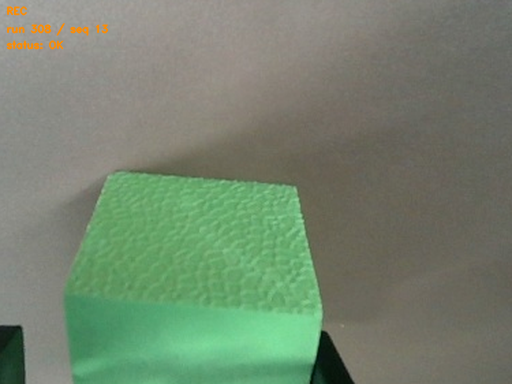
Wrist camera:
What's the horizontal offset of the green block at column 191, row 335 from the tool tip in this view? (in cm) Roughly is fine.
1 cm to the right
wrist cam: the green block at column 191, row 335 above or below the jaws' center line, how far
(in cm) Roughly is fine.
2 cm up
